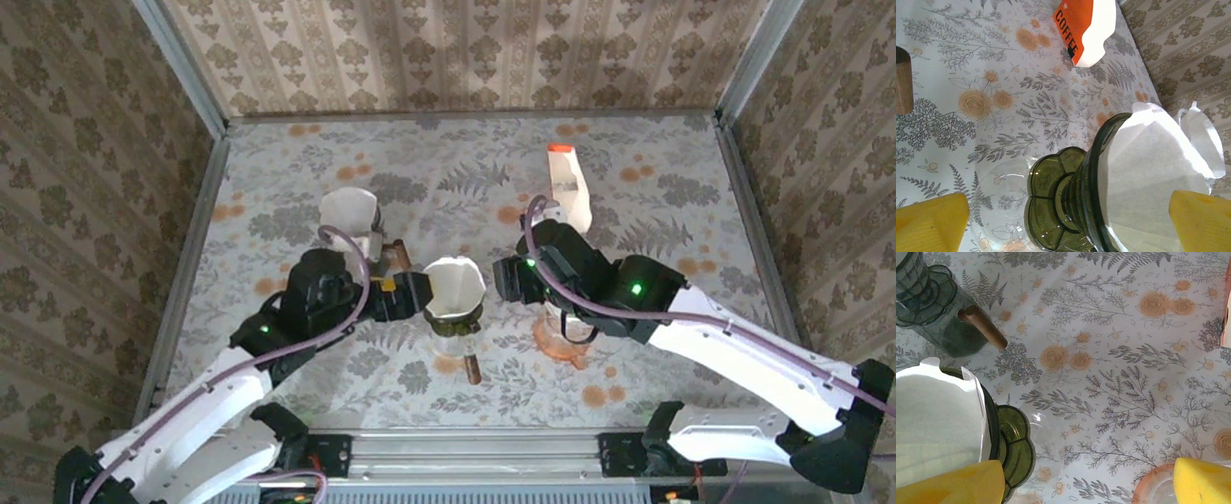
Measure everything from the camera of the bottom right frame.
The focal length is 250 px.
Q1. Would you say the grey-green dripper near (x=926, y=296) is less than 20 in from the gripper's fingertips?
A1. yes

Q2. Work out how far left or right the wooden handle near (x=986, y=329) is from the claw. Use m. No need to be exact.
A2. left by 0.13 m

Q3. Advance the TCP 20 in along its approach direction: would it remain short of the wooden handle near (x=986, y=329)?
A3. no

